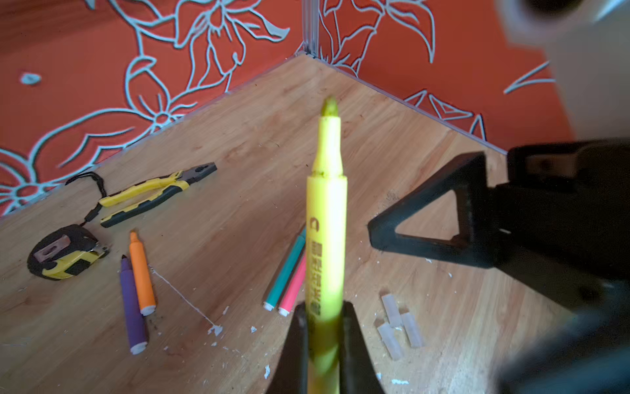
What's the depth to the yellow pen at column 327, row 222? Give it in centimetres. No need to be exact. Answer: About 8 cm
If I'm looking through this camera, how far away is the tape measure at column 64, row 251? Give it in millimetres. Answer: About 284 mm
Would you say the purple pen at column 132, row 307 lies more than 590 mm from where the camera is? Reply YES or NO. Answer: NO
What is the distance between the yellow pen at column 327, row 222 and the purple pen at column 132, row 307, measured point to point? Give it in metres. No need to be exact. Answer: About 0.33 m
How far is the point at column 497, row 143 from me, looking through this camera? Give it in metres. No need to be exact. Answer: About 0.52 m
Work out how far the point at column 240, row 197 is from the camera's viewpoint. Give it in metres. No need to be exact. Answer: About 0.37 m
